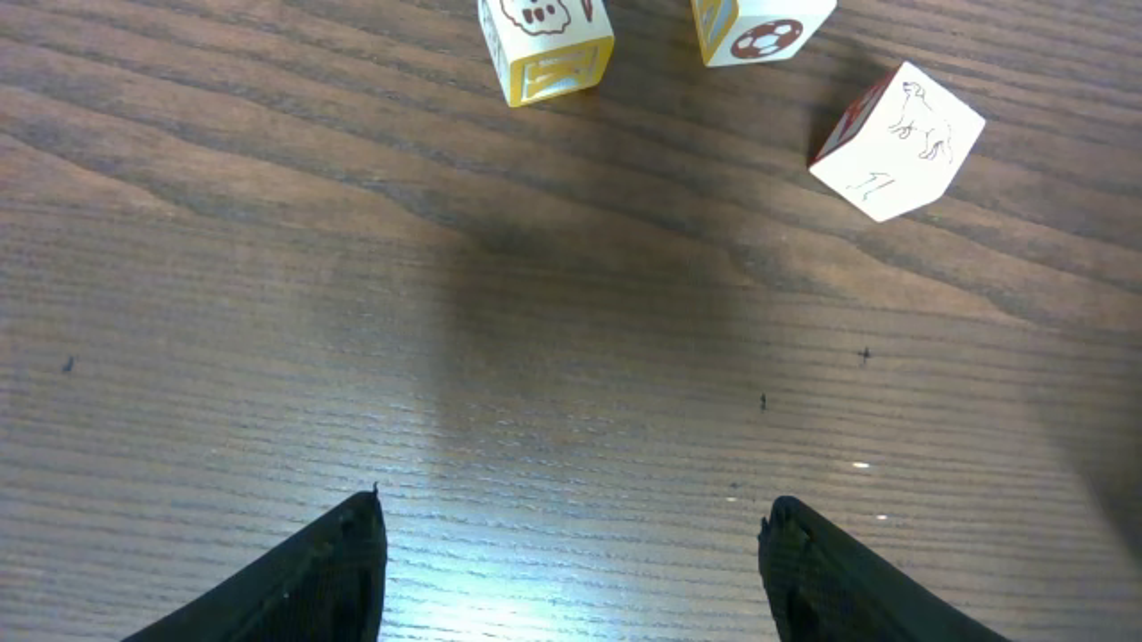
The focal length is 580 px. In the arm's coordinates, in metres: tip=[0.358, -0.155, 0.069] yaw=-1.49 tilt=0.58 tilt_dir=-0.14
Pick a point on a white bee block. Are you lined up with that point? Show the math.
White bee block: at (898, 145)
Spot straight below the gripper: (533, 462)
Offset right in the image ≈ 0.099 m
Offset up in the image ≈ 0.090 m
Image right, in the arm's axes = (cos(yaw), sin(yaw)) = (cos(-1.49), sin(-1.49)) = (0.081, -0.997)
Image up, in the arm's axes = (-sin(yaw), cos(yaw)) = (0.997, 0.081)
Move = offset right × image right + offset up × image up = 0.099 × (0.081, -0.997) + 0.090 × (0.997, 0.081) = (0.098, -0.091) m
New position = tip + move = (0.358, -0.155) + (0.098, -0.091) = (0.456, -0.246) m
Distance to move = √(0.098² + (-0.091)²) = 0.134 m
Lined up (within 0.02 m)? 0.134 ≥ 0.02, so no
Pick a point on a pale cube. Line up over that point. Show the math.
Pale cube: at (752, 29)
Spot straight below the gripper: (533, 462)
Offset right in the image ≈ 0.060 m
Offset up in the image ≈ 0.127 m
Image right, in the arm's axes = (cos(yaw), sin(yaw)) = (cos(-1.49), sin(-1.49)) = (0.081, -0.997)
Image up, in the arm's axes = (-sin(yaw), cos(yaw)) = (0.997, 0.081)
Move = offset right × image right + offset up × image up = 0.060 × (0.081, -0.997) + 0.127 × (0.997, 0.081) = (0.131, -0.050) m
New position = tip + move = (0.358, -0.155) + (0.131, -0.050) = (0.489, -0.205) m
Distance to move = √(0.131² + (-0.050)²) = 0.140 m
Lined up already (within 0.02 m)? 0.140 ≥ 0.02, so no
